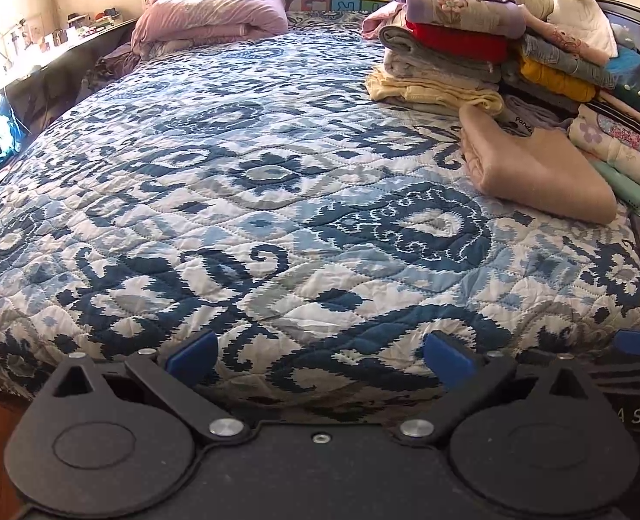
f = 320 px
camera-to-blue patterned quilt at 256,187 distance - 38.5 cm
viewer distance to point 324,49 - 93.7 cm
straight-line distance the folded tan garment at 537,174 to point 240,388 - 43.6 cm
